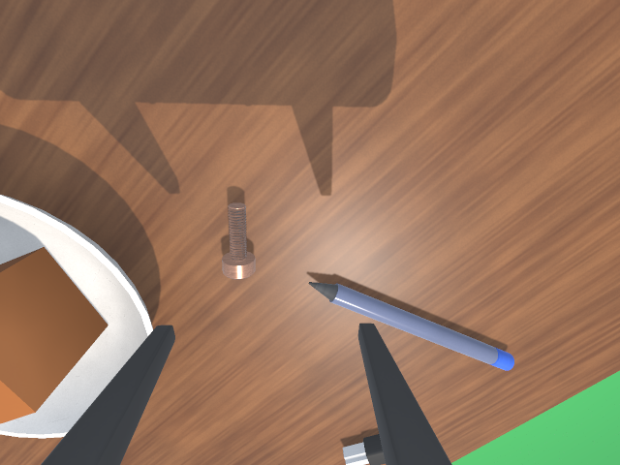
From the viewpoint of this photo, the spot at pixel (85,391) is 17 centimeters away.
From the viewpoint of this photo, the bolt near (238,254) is 14 centimeters away.
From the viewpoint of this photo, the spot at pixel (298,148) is 14 centimeters away.
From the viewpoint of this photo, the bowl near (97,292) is 16 centimeters away.
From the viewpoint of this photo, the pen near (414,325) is 16 centimeters away.
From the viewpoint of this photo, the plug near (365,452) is 20 centimeters away.
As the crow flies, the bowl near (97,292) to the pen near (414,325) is 16 centimeters.
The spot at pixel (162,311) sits 17 centimeters from the camera.
